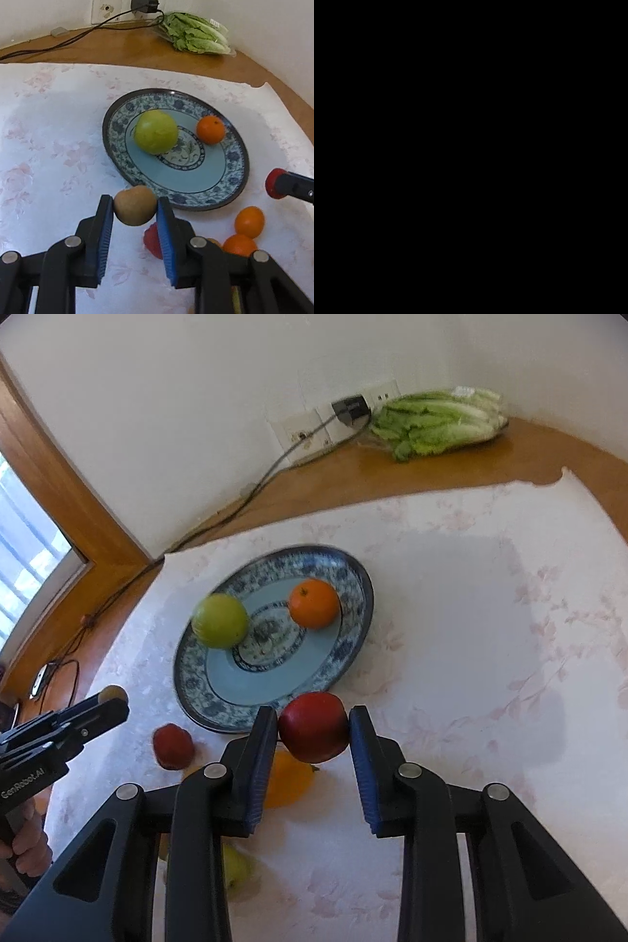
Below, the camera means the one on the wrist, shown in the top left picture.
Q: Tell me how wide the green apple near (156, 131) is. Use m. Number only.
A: 0.05
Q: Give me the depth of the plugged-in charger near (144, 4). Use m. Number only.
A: 0.44
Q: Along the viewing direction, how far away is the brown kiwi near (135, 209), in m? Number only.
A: 0.11
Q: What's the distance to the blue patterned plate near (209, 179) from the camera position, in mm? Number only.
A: 211
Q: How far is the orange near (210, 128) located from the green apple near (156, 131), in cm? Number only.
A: 8
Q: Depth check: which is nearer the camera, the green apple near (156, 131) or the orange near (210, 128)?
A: green apple
